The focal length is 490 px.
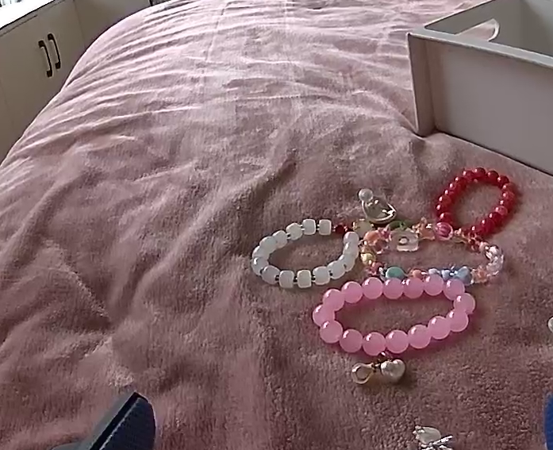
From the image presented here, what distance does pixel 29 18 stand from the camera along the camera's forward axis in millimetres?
1337

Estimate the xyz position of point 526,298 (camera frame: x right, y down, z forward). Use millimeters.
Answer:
(138, 40, 244)

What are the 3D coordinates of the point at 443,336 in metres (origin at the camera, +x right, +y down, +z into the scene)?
(0.086, 0.058, 0.238)

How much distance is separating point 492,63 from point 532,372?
23.0 centimetres

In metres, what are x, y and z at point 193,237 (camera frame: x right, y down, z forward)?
(-0.055, 0.008, 0.319)

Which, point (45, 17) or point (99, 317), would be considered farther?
point (45, 17)

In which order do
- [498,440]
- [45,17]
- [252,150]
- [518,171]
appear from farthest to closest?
1. [45,17]
2. [252,150]
3. [518,171]
4. [498,440]

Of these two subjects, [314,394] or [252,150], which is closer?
[314,394]

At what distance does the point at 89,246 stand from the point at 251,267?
124 millimetres

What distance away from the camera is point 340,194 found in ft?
1.141

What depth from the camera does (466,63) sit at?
34.5cm

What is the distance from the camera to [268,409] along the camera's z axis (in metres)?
0.213

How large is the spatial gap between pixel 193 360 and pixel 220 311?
0.035 metres

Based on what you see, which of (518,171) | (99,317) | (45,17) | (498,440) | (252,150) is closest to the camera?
(498,440)

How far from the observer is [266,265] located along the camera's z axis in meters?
0.296

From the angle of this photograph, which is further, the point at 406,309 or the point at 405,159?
the point at 405,159

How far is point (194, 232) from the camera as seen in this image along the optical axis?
32.4cm

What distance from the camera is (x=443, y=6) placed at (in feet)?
2.239

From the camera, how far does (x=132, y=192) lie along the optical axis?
0.382 m

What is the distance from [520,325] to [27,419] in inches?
10.64

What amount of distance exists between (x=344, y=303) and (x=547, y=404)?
0.123 meters

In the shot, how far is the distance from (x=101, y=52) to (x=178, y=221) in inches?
22.79

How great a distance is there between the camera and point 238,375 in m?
0.232
